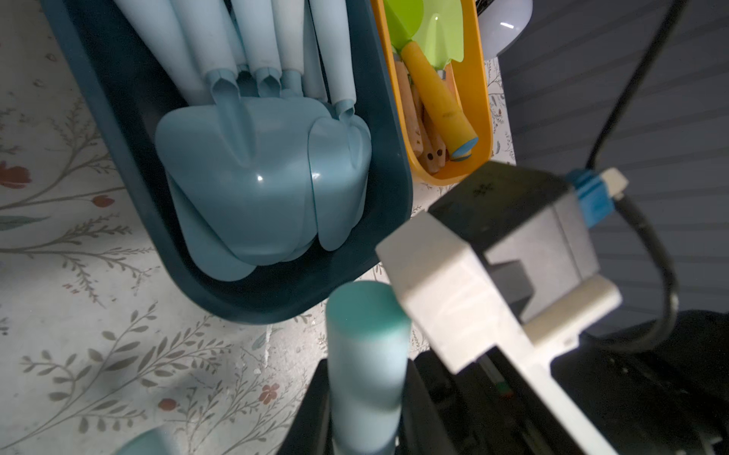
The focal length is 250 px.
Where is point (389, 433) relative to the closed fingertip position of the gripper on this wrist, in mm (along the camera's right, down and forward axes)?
(8, 7, -19)

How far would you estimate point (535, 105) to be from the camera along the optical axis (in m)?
0.537

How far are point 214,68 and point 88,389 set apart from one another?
166 millimetres

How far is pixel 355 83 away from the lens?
0.196 metres

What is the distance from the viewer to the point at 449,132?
0.710 ft

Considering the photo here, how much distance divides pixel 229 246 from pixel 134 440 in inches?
4.33

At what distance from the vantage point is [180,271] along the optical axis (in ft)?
0.347

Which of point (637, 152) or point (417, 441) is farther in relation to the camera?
point (637, 152)

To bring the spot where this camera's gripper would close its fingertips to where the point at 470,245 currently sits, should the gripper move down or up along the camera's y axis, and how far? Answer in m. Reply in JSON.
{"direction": "up", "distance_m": 0.047}

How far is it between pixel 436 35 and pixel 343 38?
12.3 cm

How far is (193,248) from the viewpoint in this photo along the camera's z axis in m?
0.129

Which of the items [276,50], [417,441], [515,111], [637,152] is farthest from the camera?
[515,111]

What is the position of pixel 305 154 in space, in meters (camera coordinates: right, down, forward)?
(-0.035, -0.040, 0.151)

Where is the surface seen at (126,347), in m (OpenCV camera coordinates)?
(-0.132, 0.063, 0.141)

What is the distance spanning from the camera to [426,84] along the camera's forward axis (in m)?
0.222

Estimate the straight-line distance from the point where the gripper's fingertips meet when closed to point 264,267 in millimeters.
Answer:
107

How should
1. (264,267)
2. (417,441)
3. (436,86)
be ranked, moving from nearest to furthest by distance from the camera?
(417,441)
(264,267)
(436,86)

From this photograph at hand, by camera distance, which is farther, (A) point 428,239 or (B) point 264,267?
(B) point 264,267

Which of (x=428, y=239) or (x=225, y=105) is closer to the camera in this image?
(x=428, y=239)

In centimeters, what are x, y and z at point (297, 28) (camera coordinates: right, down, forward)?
(-4.2, -11.9, 16.3)

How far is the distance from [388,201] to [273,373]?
152 mm

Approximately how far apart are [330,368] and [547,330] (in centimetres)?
5.6

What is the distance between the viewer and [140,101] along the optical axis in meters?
0.146

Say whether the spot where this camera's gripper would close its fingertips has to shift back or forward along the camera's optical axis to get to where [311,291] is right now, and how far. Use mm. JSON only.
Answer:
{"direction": "forward", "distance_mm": 60}

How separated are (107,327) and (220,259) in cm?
6.9

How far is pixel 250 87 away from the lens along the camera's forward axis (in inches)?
5.73

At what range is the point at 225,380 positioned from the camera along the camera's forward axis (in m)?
0.172
